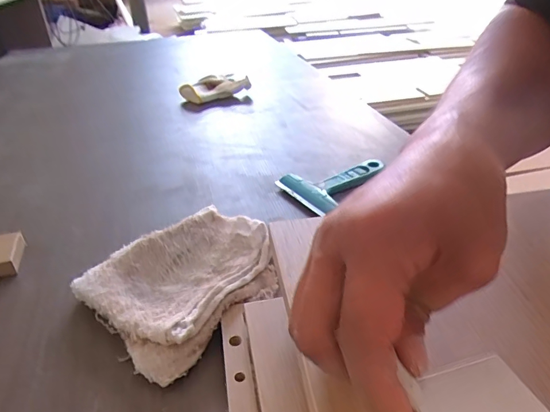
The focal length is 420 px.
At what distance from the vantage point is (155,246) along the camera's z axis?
0.41m

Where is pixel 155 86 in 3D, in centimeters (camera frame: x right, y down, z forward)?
(-27.0, -27.0, 94.7)

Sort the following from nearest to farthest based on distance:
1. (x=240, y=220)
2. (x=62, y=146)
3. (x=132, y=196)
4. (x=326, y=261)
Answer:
(x=326, y=261) → (x=240, y=220) → (x=132, y=196) → (x=62, y=146)

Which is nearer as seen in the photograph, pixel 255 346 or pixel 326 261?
pixel 326 261

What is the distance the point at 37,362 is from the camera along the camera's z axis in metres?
0.33

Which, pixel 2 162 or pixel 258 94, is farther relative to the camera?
pixel 258 94

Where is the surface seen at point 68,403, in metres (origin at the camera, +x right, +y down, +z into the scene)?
(-0.148, 0.141, 0.299)

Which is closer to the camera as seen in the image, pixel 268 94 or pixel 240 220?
pixel 240 220

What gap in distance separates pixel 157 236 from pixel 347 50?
7.707 ft

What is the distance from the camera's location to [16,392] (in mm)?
312

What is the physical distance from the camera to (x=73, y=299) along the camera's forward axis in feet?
1.23

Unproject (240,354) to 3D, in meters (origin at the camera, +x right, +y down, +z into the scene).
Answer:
(-0.026, 0.110, 0.309)

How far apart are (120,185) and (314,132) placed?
0.32 m

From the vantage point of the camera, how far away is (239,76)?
7.051 ft

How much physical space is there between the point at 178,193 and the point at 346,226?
40.3 cm

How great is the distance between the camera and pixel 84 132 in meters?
0.70

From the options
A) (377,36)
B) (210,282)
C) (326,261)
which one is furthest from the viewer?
(377,36)

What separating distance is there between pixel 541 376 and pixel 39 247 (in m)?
0.46

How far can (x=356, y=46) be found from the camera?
2587 mm

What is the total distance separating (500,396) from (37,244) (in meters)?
0.46

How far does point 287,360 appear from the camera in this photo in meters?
0.28

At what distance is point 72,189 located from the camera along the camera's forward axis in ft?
1.77

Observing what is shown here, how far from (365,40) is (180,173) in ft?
7.79
